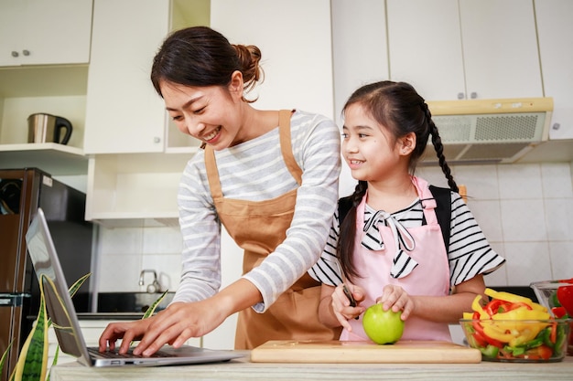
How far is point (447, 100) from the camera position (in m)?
2.47

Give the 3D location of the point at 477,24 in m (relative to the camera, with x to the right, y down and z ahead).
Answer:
(0.89, -0.77, 2.54)

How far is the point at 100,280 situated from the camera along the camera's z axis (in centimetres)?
283

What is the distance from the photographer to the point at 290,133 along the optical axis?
1191 mm

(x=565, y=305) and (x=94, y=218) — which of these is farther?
(x=94, y=218)

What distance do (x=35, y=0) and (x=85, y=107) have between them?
1.88ft

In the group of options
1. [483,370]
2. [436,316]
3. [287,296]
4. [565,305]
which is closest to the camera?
[483,370]

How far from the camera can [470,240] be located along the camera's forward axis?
111 centimetres

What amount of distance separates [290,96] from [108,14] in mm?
1064

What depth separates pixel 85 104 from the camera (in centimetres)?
296

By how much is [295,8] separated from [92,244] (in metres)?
1.56

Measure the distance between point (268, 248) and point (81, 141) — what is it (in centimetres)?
197

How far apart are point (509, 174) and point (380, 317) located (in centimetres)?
217

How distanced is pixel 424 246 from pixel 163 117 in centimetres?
173

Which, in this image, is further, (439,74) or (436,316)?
(439,74)

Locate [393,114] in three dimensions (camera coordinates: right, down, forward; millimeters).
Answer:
(235, -167, 1206)

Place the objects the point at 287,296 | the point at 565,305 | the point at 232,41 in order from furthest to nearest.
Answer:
1. the point at 232,41
2. the point at 287,296
3. the point at 565,305

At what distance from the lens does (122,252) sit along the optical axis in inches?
112

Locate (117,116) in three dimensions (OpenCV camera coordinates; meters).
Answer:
(-0.79, -0.35, 2.55)

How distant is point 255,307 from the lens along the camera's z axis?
0.86 metres

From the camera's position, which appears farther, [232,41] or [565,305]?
[232,41]

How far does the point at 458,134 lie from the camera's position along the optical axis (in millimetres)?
2383

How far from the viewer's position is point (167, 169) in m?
2.85
